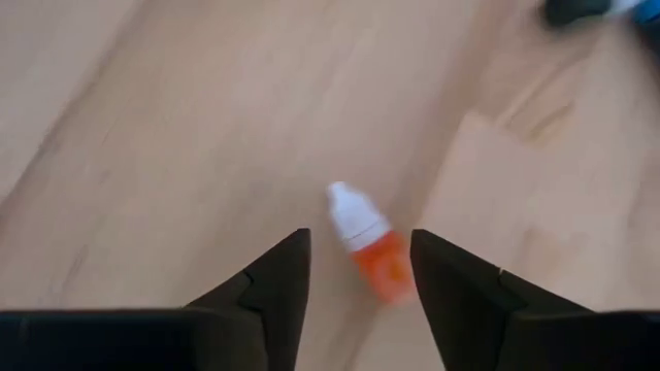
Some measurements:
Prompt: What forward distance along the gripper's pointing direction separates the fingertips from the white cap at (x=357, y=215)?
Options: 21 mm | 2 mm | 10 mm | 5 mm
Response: 21 mm

